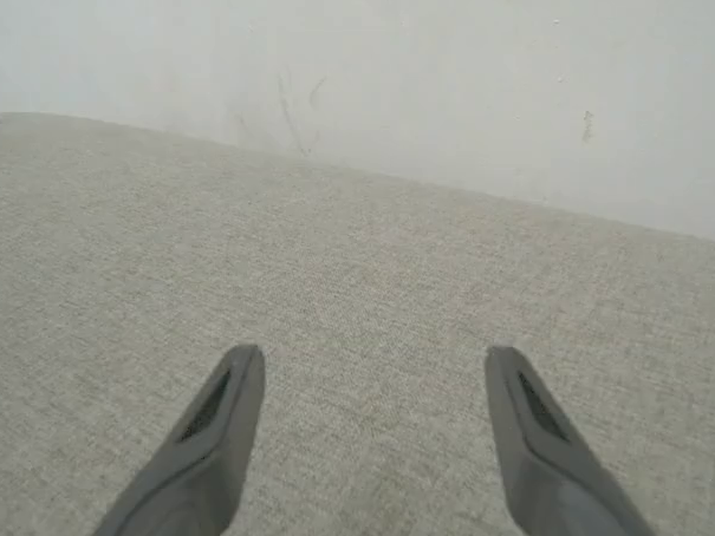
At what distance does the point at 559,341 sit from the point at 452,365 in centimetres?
3.6

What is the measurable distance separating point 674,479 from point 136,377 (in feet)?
0.460

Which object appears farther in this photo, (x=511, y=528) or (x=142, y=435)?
(x=142, y=435)

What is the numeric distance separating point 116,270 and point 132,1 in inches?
17.68

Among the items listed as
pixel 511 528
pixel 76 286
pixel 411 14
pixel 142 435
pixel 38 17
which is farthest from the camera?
pixel 38 17

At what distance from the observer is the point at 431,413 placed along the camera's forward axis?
0.147 meters

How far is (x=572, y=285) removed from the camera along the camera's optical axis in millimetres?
203

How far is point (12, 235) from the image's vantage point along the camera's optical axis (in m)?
0.253

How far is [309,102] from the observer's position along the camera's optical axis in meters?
0.513

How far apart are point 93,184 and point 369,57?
0.794 feet

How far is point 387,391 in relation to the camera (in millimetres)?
155

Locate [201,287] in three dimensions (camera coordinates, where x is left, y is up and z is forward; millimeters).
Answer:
(55, -7, 207)

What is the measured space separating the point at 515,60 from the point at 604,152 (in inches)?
3.44

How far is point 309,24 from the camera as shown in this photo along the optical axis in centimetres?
47.3

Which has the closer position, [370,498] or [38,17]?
[370,498]

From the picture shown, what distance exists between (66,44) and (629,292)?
67.1cm

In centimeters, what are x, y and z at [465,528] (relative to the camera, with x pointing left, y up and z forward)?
(-2.2, -5.4, 11.9)

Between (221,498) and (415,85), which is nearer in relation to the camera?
(221,498)

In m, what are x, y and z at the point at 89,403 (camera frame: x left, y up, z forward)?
(0.072, -0.036, 0.157)

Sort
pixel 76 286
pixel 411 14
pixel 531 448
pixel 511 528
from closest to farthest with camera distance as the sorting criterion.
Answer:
pixel 531 448
pixel 511 528
pixel 76 286
pixel 411 14

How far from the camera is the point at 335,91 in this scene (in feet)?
1.618

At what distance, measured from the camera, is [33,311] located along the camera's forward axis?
19.8 cm

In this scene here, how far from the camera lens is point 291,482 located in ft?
0.429
